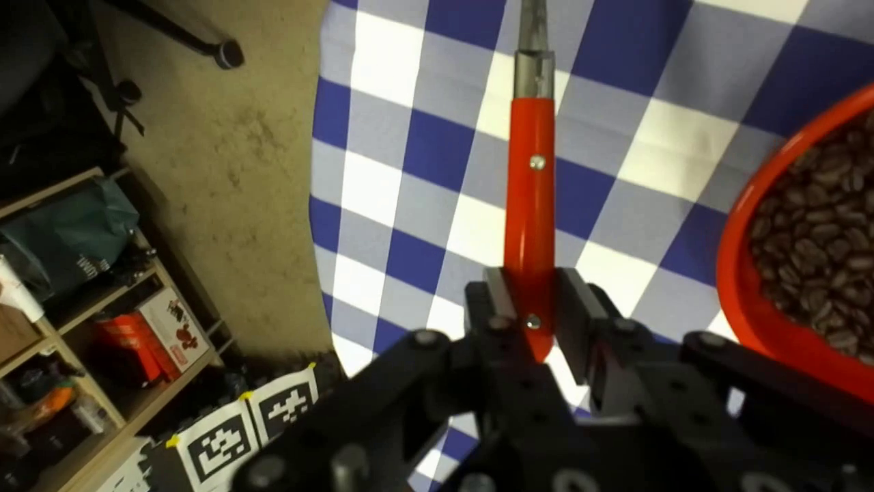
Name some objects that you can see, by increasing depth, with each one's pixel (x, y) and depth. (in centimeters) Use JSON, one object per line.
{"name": "coffee bean", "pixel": [821, 215], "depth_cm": 21.9}
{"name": "coffee bean", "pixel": [838, 249], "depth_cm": 22.0}
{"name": "coffee bean", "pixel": [794, 197], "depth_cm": 22.3}
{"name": "coffee bean", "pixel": [781, 220], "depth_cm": 23.0}
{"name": "coffee bean", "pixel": [842, 339], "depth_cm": 23.3}
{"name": "coffee bean", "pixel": [769, 206], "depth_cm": 23.3}
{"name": "coffee bean", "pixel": [761, 225], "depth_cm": 23.8}
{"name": "blue checkered tablecloth", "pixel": [666, 109], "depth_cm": 24.3}
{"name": "red bowl", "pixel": [757, 324], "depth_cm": 24.4}
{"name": "dark green bag", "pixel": [58, 245], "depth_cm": 146.2}
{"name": "wooden shelf", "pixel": [81, 462], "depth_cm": 150.7}
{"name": "wooden shelf", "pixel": [96, 301], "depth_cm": 158.5}
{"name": "white box", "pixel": [167, 316], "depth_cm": 178.6}

